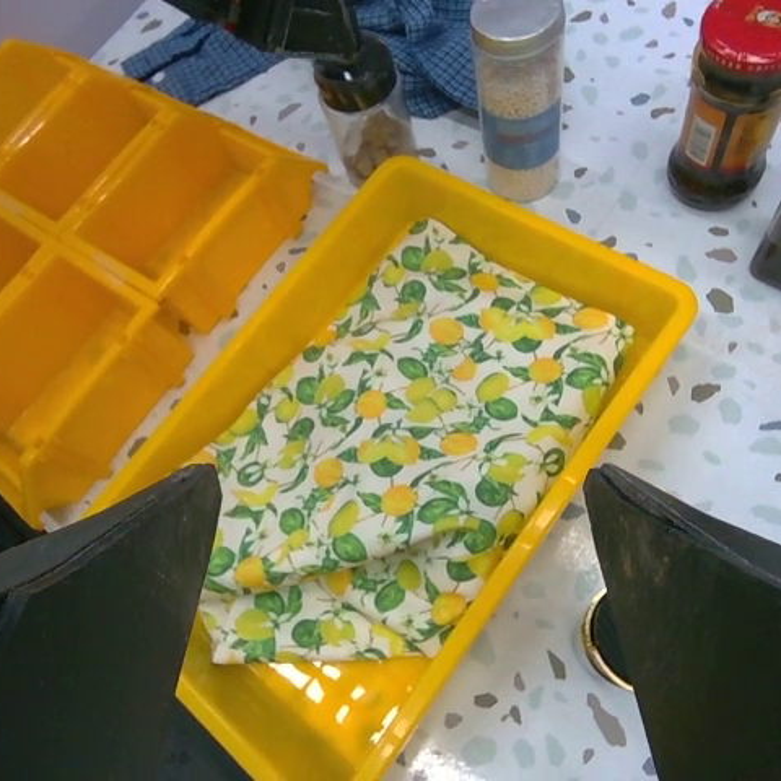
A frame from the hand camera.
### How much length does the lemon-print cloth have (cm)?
Approx. 32.1 cm

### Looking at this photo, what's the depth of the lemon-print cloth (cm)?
Approx. 39.6 cm

